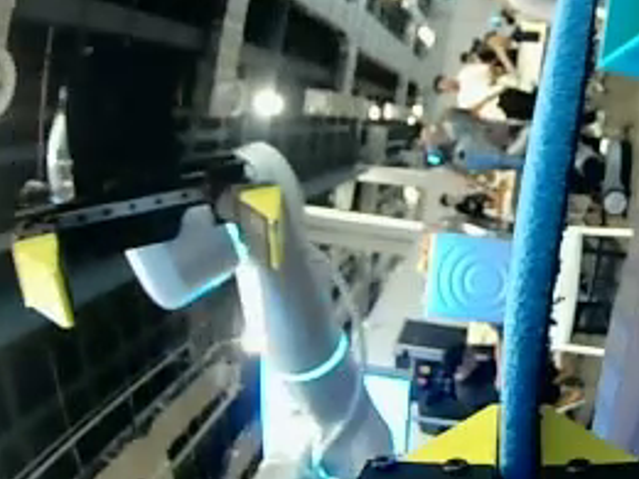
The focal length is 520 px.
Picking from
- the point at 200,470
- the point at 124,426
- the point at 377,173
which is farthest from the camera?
the point at 377,173

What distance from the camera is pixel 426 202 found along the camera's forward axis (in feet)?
22.758

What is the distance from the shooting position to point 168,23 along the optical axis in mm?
5247

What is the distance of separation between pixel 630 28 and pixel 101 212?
536mm

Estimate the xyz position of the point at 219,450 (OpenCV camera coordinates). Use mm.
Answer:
(-1536, 2761, 6580)

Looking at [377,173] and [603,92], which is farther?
[377,173]

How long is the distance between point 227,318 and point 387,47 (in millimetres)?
4560

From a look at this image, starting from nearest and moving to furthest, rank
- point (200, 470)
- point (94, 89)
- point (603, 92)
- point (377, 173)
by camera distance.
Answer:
point (94, 89) < point (603, 92) < point (200, 470) < point (377, 173)

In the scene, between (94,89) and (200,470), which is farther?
(200,470)

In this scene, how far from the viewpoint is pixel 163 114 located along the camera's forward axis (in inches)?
10.88

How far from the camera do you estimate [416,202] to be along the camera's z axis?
7214mm

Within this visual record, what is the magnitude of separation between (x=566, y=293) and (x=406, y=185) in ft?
18.903

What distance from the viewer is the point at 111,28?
183.46 inches

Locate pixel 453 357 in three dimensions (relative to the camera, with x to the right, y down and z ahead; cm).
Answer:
(104.0, 95.5, 399.2)

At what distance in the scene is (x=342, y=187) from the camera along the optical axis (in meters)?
7.714

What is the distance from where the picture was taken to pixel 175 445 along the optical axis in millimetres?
5967

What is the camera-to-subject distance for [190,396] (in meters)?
6.181

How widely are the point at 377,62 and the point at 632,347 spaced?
24.815ft

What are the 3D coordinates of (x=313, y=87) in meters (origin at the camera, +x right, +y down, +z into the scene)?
(-0.175, -2.201, 7.466)

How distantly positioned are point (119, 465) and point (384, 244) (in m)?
4.338

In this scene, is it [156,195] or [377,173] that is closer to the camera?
[156,195]

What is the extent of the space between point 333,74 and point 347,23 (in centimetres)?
84.2

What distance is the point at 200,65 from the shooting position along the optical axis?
18.964 ft
